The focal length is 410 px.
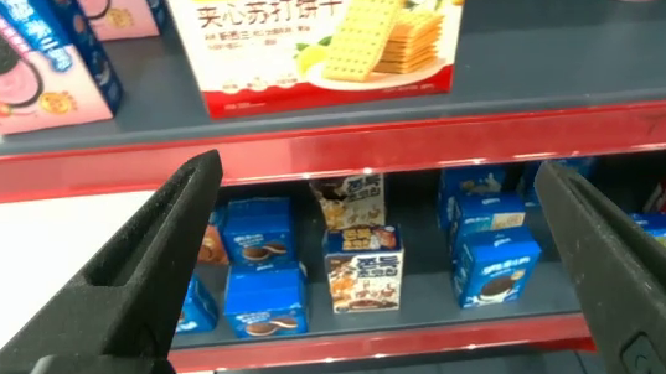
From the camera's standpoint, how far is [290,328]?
625 mm

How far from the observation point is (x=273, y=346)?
2.099ft

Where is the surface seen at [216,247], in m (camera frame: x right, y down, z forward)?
(-0.199, 0.102, 0.703)

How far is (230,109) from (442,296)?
48.2 cm

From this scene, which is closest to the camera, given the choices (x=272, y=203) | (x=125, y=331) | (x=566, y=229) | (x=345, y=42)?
(x=125, y=331)

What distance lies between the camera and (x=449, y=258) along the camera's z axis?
69.7 centimetres

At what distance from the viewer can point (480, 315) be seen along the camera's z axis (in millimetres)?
637

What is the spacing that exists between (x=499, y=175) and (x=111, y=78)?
0.561 m

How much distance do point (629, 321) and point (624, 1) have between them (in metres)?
0.502

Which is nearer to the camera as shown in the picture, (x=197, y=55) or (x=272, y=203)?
(x=197, y=55)

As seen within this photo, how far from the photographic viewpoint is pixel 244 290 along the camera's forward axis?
604 mm

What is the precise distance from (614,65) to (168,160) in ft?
1.293

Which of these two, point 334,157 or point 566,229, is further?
point 334,157

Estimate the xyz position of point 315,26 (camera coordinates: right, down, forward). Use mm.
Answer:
(-13, -111, 289)

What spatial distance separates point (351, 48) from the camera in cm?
30.3

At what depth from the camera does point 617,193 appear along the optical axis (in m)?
0.741

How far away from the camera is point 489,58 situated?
1.237 feet

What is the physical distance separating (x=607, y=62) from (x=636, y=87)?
0.041 meters

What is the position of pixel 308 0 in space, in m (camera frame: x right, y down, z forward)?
(-0.017, -0.124, 0.276)

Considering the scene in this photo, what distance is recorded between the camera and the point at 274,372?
95.0 centimetres

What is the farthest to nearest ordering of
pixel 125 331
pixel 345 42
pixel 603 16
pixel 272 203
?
pixel 272 203, pixel 603 16, pixel 345 42, pixel 125 331

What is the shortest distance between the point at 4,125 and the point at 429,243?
604mm

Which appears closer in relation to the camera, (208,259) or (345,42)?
(345,42)
